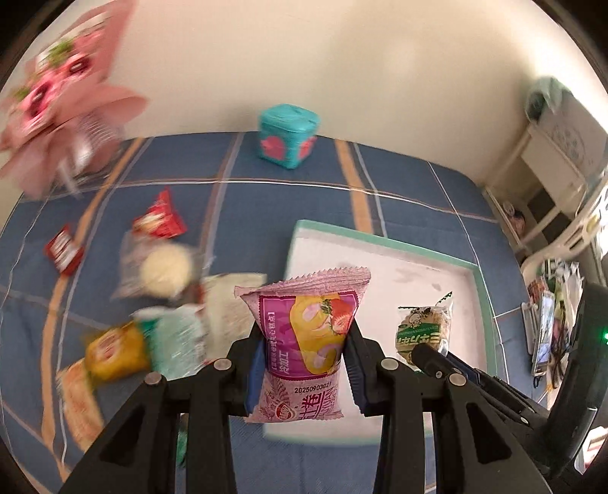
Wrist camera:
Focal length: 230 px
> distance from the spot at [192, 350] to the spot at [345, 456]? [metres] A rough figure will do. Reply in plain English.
From the spot at [192, 350] to the spot at [345, 456] it is 0.18 m.
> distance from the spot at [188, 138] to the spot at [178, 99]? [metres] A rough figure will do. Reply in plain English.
From the spot at [188, 138] to the spot at [178, 99] it is 0.09 m.
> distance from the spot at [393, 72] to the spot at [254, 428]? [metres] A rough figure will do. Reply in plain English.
From the spot at [393, 72] to the spot at [254, 428] it is 0.57 m.
